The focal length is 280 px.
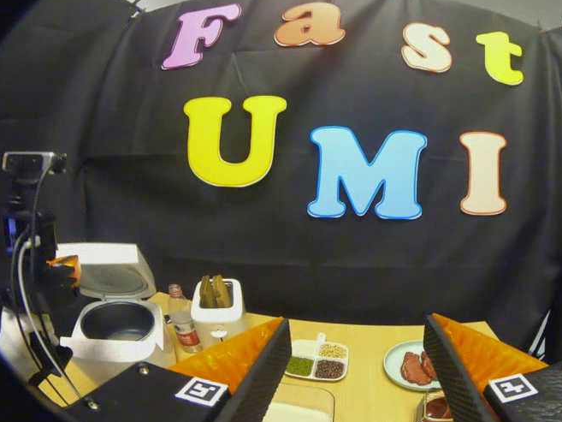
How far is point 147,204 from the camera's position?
89.4 cm

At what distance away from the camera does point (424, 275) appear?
765 millimetres

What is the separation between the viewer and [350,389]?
0.482 meters

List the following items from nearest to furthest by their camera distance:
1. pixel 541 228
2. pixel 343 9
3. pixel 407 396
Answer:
1. pixel 407 396
2. pixel 541 228
3. pixel 343 9

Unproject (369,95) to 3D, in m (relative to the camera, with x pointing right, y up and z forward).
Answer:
(0.250, 0.404, 0.744)

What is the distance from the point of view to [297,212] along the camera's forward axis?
2.708 feet

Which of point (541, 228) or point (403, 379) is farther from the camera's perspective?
point (541, 228)

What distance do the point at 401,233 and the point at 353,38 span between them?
75.2 cm

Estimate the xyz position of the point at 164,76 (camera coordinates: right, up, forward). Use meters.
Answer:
(-0.463, 0.529, 0.829)

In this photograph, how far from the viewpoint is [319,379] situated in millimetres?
515

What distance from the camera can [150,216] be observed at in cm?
90.0

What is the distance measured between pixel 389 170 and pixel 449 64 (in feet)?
1.645

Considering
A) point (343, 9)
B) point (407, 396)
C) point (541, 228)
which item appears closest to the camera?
point (407, 396)

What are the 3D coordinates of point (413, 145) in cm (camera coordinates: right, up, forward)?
(38.8, 22.5, 73.4)

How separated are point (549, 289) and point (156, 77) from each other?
5.424ft

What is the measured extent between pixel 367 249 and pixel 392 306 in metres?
0.244

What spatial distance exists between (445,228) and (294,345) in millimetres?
596

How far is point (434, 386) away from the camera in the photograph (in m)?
0.422

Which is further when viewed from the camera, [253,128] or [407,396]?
[253,128]

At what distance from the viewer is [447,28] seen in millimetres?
669

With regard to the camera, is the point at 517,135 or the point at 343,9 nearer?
the point at 517,135

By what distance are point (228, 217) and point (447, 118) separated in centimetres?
78.1

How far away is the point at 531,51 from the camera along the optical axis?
587 mm
